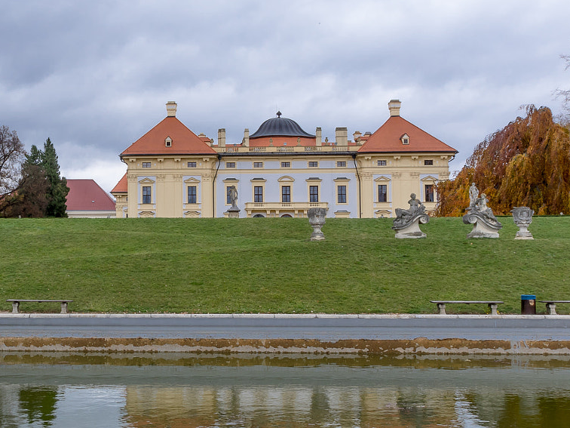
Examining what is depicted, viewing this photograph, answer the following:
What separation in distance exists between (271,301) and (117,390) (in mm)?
7111

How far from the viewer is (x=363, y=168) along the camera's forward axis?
5818 centimetres

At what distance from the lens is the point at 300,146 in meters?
60.7

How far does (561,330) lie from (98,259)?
44.1 feet

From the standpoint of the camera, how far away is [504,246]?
21835 mm

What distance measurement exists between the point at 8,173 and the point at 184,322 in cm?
4532

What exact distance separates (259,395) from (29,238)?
18704mm

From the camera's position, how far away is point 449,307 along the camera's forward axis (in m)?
16.3

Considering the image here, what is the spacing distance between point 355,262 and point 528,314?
6.36 m

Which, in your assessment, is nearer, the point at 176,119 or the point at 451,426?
the point at 451,426

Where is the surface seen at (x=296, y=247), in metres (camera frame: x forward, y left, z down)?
(21.50, -0.36, 1.12)

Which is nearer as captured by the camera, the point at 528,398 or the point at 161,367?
the point at 528,398

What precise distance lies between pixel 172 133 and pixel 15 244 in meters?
35.0

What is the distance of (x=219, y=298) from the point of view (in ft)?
54.6

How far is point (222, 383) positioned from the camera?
10476 millimetres

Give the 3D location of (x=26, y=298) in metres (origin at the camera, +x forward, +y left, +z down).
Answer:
(16.06, 6.59, 2.16)

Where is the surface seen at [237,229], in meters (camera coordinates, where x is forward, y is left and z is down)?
(29.53, 2.20, 0.73)

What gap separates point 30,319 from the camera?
13.2 m

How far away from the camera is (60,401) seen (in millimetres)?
9035

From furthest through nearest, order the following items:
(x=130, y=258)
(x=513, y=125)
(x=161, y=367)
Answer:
(x=513, y=125) → (x=130, y=258) → (x=161, y=367)

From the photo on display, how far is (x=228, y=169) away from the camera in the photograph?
191 feet

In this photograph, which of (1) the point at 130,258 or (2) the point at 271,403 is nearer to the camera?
(2) the point at 271,403

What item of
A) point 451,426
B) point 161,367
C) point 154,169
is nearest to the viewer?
point 451,426
